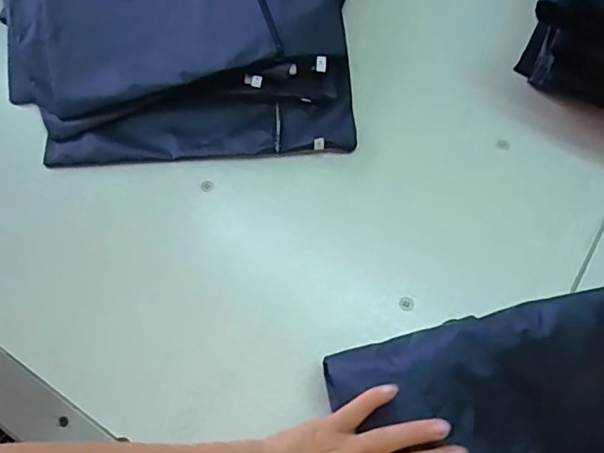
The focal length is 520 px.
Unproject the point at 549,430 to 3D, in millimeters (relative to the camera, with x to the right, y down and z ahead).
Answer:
(184, 154, 395)

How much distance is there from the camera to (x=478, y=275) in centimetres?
51.5

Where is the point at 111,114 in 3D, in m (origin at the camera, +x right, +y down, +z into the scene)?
(-0.216, -0.126, 0.576)

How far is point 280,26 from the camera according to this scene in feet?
2.00

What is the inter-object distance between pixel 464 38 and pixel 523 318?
15.19 inches

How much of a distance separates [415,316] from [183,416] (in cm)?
23.3

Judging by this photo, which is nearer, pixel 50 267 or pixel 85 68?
pixel 50 267

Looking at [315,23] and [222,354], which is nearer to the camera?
[222,354]

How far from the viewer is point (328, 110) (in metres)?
0.59

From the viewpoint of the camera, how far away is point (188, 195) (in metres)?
0.55

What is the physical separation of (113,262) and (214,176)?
0.14 metres

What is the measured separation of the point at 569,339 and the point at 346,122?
311mm

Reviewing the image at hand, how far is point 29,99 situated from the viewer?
584 mm

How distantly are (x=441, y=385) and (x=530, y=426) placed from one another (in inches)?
2.87

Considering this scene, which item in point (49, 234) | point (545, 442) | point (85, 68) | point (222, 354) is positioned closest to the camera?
point (545, 442)

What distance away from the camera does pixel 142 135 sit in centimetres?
56.6

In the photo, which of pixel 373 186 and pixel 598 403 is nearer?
pixel 598 403

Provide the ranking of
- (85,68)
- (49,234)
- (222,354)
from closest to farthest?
(222,354)
(49,234)
(85,68)

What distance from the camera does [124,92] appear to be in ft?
1.91

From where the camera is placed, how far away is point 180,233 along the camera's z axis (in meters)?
0.53

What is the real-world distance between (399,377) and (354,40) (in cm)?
41.7

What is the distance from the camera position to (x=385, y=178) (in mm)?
559

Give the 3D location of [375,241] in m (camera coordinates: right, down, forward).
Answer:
(0.072, 0.016, 0.527)
